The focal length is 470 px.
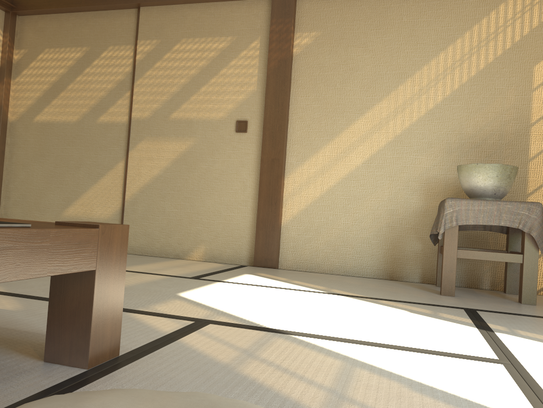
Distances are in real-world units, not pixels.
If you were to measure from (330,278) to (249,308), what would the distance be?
1.40 m

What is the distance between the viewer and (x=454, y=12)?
352 cm

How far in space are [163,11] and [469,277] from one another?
133 inches

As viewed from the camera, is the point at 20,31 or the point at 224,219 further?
the point at 20,31

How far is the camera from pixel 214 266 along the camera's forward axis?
3568 millimetres

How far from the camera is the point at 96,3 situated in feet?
14.1

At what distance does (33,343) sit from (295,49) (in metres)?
3.14

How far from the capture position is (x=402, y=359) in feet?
4.62

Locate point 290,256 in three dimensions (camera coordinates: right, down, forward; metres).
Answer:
(0.16, 0.42, 3.77)

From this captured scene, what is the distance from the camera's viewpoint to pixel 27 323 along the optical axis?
153 centimetres

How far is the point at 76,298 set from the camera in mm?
1150

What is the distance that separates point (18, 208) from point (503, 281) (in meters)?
4.31

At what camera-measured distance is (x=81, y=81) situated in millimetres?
4433

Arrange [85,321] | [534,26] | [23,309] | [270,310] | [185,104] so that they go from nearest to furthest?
[85,321]
[23,309]
[270,310]
[534,26]
[185,104]

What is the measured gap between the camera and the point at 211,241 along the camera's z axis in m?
3.97

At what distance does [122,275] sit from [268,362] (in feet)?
1.50

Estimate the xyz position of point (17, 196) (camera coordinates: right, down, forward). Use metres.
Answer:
(-2.47, -0.07, 4.57)

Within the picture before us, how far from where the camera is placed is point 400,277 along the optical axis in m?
3.53

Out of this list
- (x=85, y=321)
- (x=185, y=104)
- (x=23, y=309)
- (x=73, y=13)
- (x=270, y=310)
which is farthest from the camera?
(x=73, y=13)

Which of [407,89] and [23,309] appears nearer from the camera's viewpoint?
[23,309]

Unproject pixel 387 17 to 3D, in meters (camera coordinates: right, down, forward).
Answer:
(0.90, -1.45, 3.65)

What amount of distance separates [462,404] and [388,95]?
2.89 m
